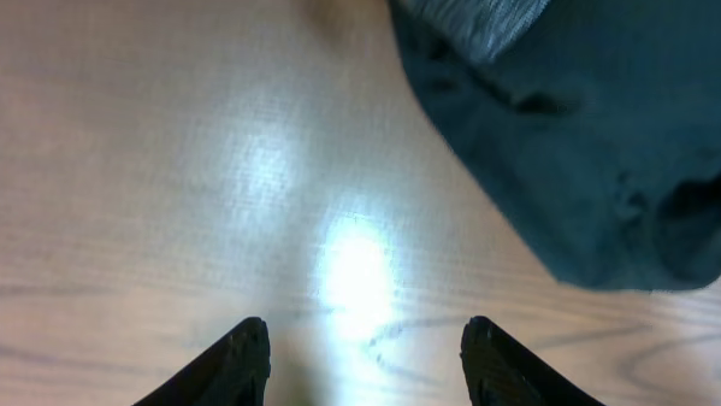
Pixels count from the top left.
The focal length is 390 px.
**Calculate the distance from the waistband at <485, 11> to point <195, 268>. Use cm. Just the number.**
20.0

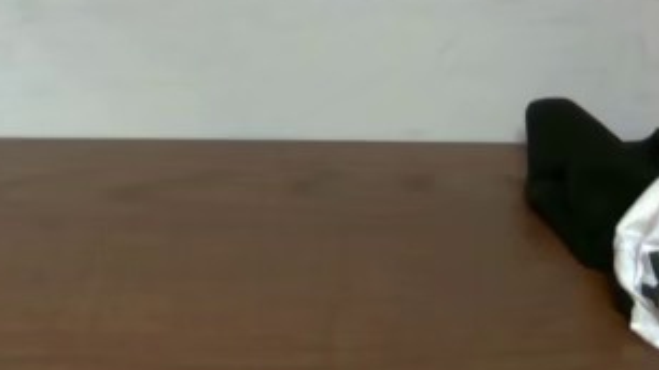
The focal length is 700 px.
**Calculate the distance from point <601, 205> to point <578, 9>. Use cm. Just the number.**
19.1

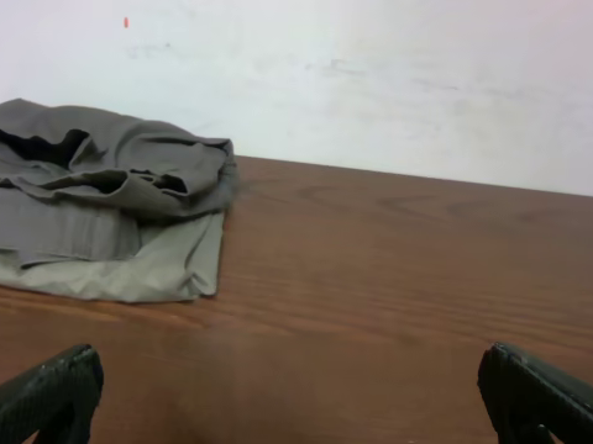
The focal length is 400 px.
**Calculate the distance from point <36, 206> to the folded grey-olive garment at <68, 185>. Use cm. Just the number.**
3.1

